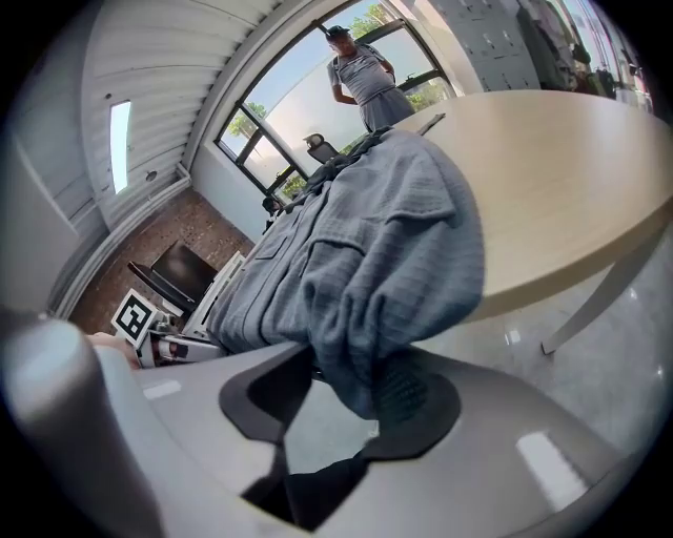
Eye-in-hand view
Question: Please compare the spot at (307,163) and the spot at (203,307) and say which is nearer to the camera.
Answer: The spot at (203,307)

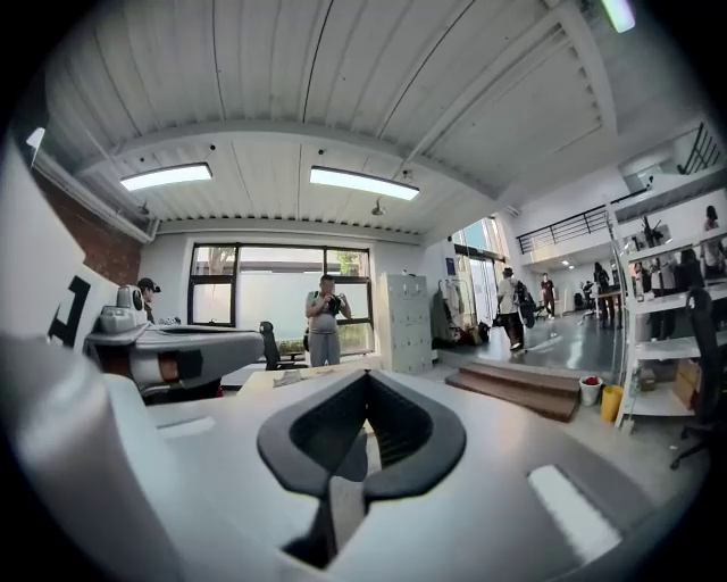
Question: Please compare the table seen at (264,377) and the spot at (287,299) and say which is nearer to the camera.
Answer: The table seen at (264,377)

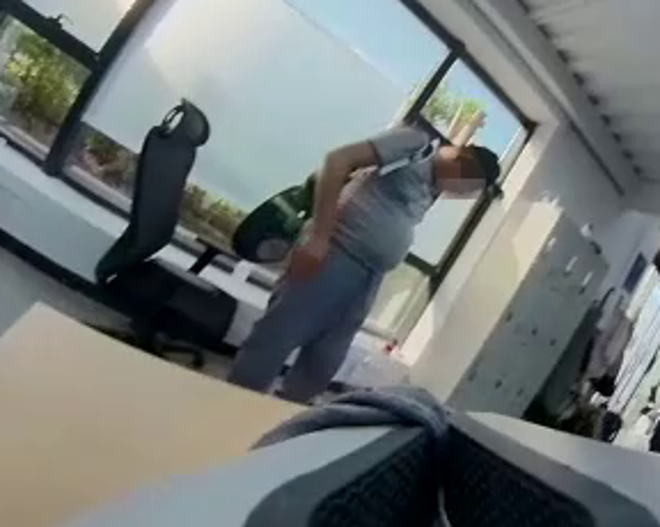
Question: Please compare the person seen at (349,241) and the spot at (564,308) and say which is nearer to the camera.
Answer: The person seen at (349,241)

